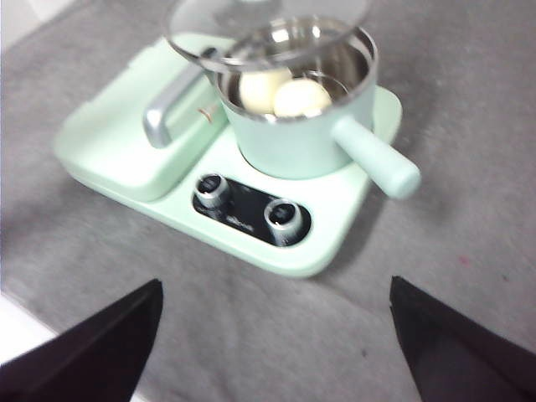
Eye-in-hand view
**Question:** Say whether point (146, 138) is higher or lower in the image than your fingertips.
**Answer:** higher

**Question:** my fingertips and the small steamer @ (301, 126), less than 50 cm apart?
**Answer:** yes

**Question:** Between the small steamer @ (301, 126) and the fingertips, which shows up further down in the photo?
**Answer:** the fingertips

